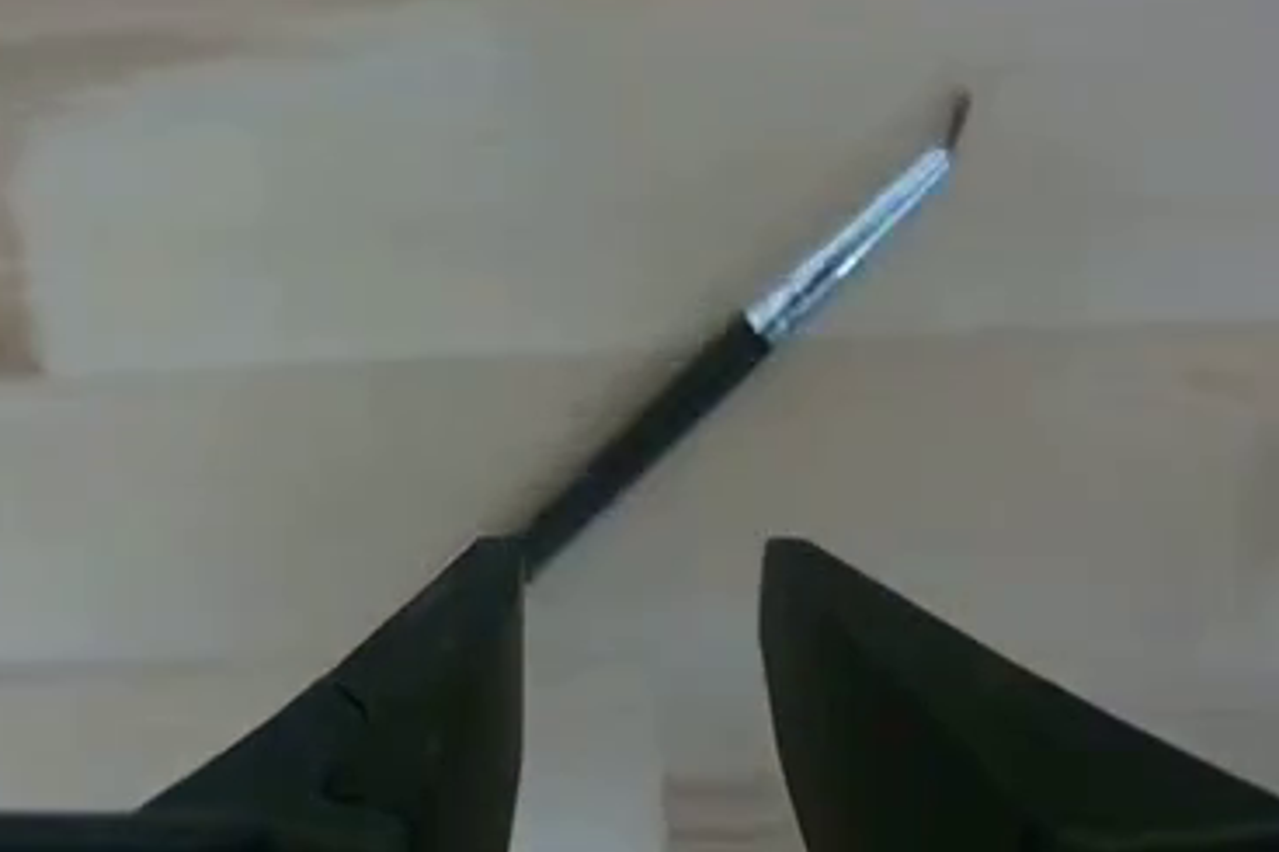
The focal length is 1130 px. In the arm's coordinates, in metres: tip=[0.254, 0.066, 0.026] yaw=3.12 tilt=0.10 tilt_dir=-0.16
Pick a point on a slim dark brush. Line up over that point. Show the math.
Slim dark brush: pixel (759, 342)
Where the gripper would land: (646, 421)
Offset right in the picture ≈ 0.014 m
Offset up in the picture ≈ 0.010 m
Picture right, in the arm's axes = (cos(yaw), sin(yaw)) = (cos(3.12), sin(3.12)) = (-1.000, 0.022)
Picture up, in the arm's axes = (-sin(yaw), cos(yaw)) = (-0.022, -1.000)
Move = offset right * picture right + offset up * picture up = 0.014 * (-1.000, 0.022) + 0.010 * (-0.022, -1.000) = (-0.014, -0.010) m
New position = tip + move = (0.254, 0.066) + (-0.014, -0.010) = (0.240, 0.056) m
Distance to move = sqrt((-0.014)^2 + (-0.010)^2) = 0.017 m
Lined up to begin with (within 0.02 m)? 0.017 < 0.02, so yes
